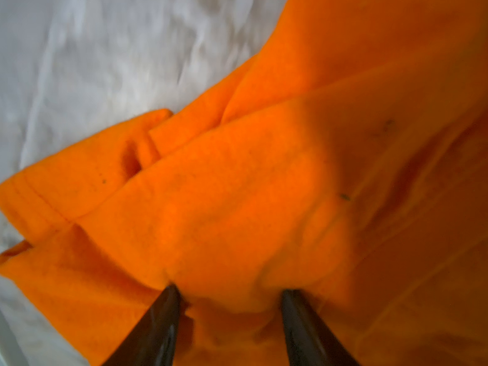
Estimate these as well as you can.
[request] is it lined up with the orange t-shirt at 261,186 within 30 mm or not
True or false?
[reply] false
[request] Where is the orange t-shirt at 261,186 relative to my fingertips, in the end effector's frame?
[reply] right by 10 mm, up by 51 mm and forward by 5 mm
